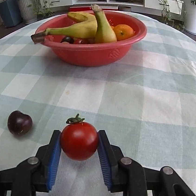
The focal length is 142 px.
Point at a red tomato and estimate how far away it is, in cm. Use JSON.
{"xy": [79, 141], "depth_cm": 10.2}
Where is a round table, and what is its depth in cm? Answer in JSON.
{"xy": [170, 88], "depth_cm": 17.3}
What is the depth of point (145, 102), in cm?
16.4
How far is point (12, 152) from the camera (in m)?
0.14
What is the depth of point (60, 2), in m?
1.68
